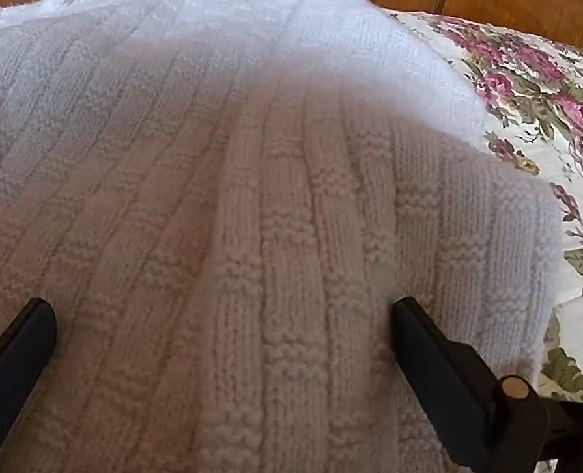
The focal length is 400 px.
- How much more depth does the spot at pixel 163,103 have than the spot at pixel 37,390?
- 82 millimetres
- Let me know the depth of the spot at pixel 207,78.
- 181 millimetres
- Which lies at the greater depth: the spot at pixel 124,416 or the spot at pixel 24,71?
- the spot at pixel 24,71
- How far is the spot at pixel 47,405 from me, looking through this camera?
- 81 millimetres
- How far does the spot at pixel 107,471 lie from the point of view of this shot?
- 72 millimetres
- Compute the norm of the vector from the spot at pixel 163,103 to the spot at pixel 37,390.
- 131 millimetres
- Say how far the spot at pixel 24,71 is from the spot at pixel 207,78.
- 89 millimetres
- The spot at pixel 107,471 is how far from the spot at pixel 124,416?
- 15 millimetres
